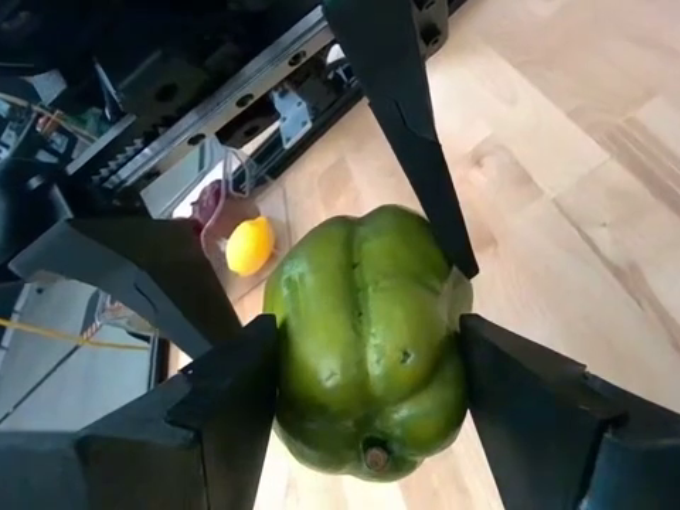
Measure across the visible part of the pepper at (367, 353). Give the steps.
Real size ≈ 6.6 cm
Edges: (367, 214), (367, 479)
Apparent size = 479 - 214 = 265 px
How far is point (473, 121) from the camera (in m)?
0.422
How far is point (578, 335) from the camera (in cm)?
27.8
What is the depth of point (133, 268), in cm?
13.9
